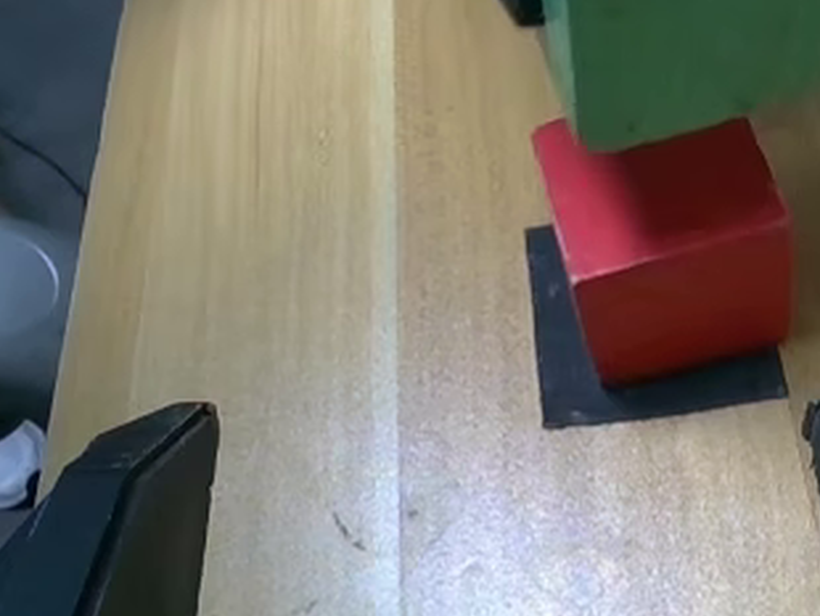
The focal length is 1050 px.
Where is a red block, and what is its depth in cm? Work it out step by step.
Location: (662, 247)
Edge pixels: (561, 259), (785, 204)
Apparent span = sqrt((785 - 561)^2 + (259 - 204)^2) = 231 px
Actual span: about 4.0 cm
Distance from the camera = focal length * actual span / apparent span = 1050 * 4.0 / 231 = 18.2 cm
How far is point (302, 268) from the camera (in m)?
0.26
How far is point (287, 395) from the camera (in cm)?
24.3
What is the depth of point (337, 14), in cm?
30.3
